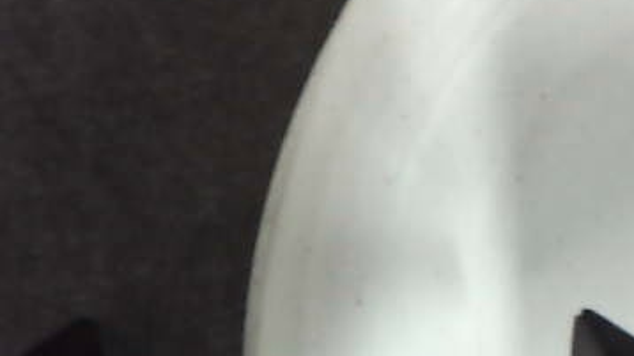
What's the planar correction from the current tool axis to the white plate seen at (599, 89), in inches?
1.8 in right, 1.2 in up

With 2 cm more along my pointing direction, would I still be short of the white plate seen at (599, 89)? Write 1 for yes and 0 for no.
1

